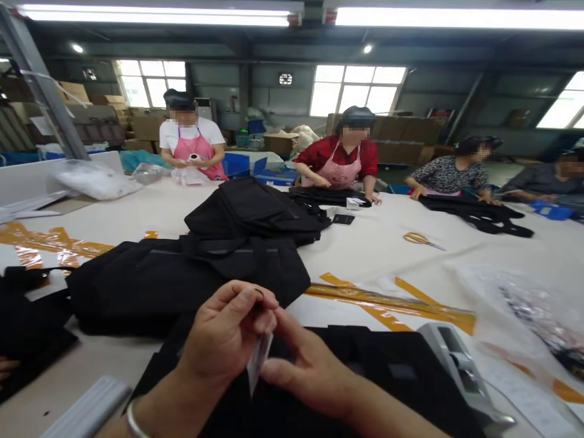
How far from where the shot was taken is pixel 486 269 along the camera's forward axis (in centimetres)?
89.6

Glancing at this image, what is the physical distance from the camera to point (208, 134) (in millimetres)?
1514

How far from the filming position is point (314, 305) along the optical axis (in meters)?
0.69

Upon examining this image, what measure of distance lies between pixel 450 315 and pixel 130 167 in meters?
4.05

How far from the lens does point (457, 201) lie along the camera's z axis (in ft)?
5.55

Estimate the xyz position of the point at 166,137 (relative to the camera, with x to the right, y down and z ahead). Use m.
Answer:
(-0.922, -0.795, 1.525)

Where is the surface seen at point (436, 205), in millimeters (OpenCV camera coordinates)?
(1018, -139, 1605)

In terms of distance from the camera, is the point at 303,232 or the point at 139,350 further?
the point at 303,232

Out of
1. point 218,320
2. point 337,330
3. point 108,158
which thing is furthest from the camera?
point 108,158

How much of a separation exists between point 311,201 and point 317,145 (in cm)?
50.5

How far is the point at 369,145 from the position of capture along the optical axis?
136.9 cm

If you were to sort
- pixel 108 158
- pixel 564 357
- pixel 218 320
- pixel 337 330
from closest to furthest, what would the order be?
pixel 218 320, pixel 337 330, pixel 564 357, pixel 108 158

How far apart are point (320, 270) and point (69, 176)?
1.66 metres

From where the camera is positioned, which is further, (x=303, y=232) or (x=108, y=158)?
(x=108, y=158)

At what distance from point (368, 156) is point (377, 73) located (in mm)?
7976

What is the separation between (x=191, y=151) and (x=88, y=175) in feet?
2.16

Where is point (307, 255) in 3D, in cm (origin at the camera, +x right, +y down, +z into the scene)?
(5.9, 19.8, 94.5)

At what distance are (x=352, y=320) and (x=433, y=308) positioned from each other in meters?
0.29

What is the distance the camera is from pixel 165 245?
720 mm

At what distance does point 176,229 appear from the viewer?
103.9 cm

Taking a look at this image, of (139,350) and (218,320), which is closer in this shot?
(218,320)

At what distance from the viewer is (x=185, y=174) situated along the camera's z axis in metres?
1.58

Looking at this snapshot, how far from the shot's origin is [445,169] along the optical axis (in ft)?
6.17
